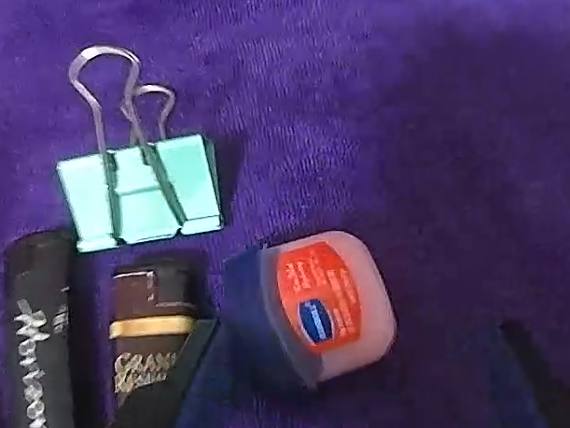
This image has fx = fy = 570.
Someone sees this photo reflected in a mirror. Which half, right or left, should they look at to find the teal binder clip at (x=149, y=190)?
Right
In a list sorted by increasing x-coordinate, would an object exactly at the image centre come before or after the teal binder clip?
After
